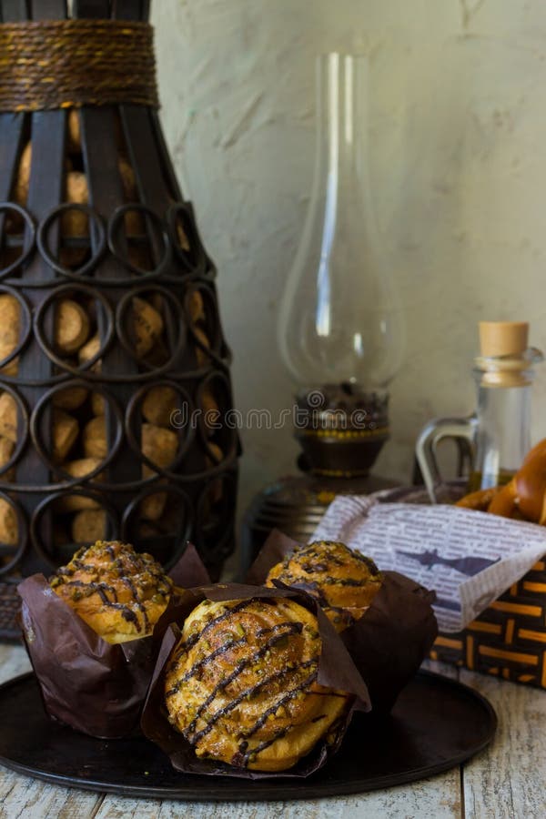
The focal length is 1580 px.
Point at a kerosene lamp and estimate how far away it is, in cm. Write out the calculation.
Location: (334, 322)
Edge pixels: (305, 540), (356, 56)
Span in pixels = √((356 - 305)² + (540 - 56)²) = 487 px
Actual span ≈ 30.8 cm
Depth = focal length × actual span / span in pixels = 1580 × 30.8 / 487 = 99.9 cm
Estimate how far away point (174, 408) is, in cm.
89.2
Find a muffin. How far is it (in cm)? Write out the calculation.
Location: (251, 684)
Edge pixels: (191, 611), (308, 752)
Span in pixels = √((308 - 191)² + (752 - 611)²) = 183 px
Actual span ≈ 7.8 cm
Depth = focal length × actual span / span in pixels = 1580 × 7.8 / 183 = 67.3 cm
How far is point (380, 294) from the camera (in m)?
1.00
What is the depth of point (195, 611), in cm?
70.3
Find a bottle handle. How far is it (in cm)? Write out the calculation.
Location: (432, 442)
Edge pixels: (423, 480), (456, 418)
Span in pixels = √((456 - 423)² + (480 - 418)²) = 70 px
Actual span ≈ 4.1 cm
Depth = focal length × actual span / span in pixels = 1580 × 4.1 / 70 = 92.5 cm
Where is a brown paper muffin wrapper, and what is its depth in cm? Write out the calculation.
Location: (328, 676)
Edge pixels: (144, 707), (355, 667)
Span in pixels = √((355 - 144)² + (707 - 667)²) = 215 px
Actual span ≈ 9.4 cm
Depth = focal length × actual span / span in pixels = 1580 × 9.4 / 215 = 69.1 cm
